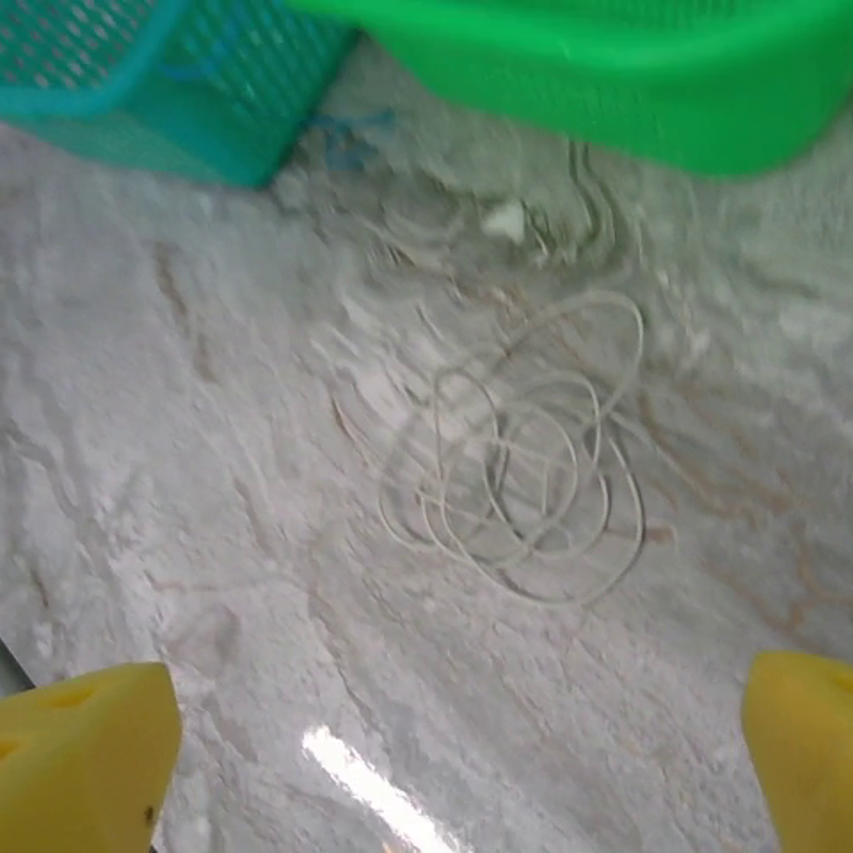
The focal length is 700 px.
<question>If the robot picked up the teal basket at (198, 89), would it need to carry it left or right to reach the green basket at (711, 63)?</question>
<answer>right</answer>
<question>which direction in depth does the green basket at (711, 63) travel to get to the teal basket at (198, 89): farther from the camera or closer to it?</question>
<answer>farther</answer>
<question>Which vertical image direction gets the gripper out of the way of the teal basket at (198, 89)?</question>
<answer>down</answer>
